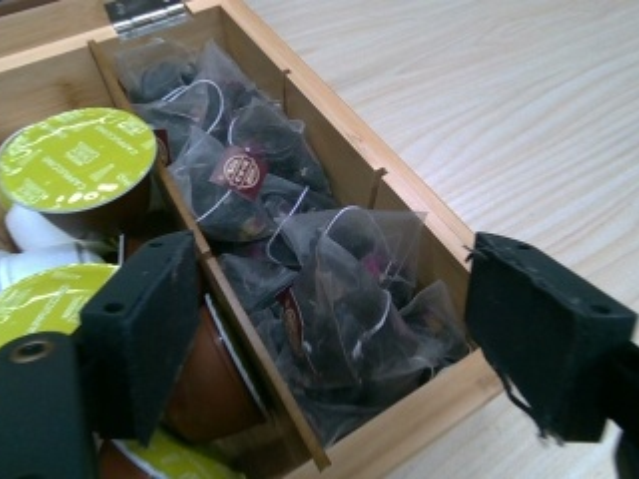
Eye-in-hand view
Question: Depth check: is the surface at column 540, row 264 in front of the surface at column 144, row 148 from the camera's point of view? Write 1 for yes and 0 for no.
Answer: 1

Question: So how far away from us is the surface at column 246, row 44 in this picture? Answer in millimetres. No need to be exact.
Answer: 214 mm

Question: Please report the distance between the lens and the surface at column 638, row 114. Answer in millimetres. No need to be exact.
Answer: 297 mm

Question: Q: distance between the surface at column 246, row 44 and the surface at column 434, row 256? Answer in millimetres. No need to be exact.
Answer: 144 mm

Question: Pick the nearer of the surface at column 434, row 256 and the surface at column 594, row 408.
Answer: The surface at column 594, row 408

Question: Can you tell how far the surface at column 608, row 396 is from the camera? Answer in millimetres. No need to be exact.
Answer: 71 mm

